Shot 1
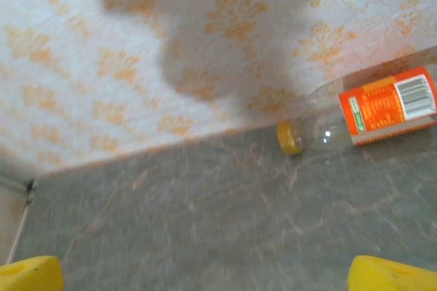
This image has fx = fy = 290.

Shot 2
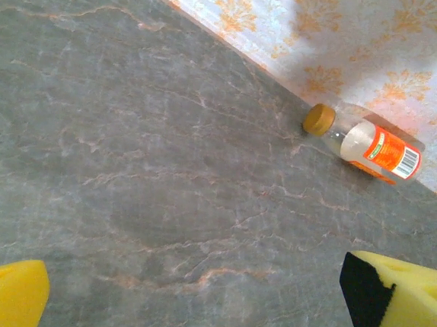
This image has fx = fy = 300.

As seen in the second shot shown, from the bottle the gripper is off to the left.
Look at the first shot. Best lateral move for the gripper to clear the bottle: left.
